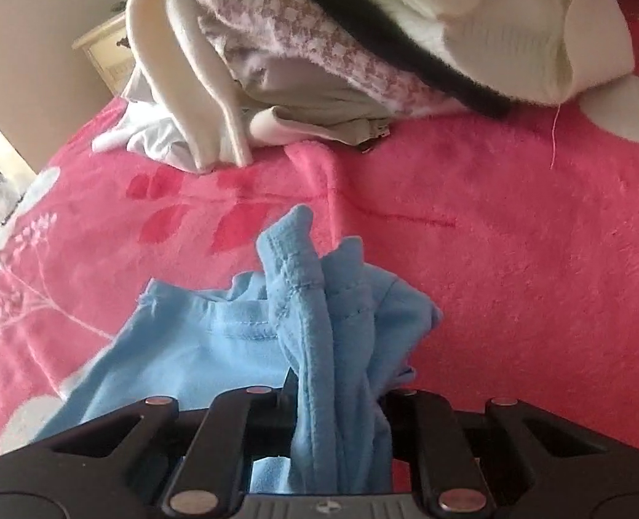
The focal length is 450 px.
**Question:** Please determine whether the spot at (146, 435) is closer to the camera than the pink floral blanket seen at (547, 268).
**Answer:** Yep.

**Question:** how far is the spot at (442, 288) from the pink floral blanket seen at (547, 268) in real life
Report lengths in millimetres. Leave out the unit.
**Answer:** 50

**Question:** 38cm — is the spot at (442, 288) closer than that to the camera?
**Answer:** Yep.

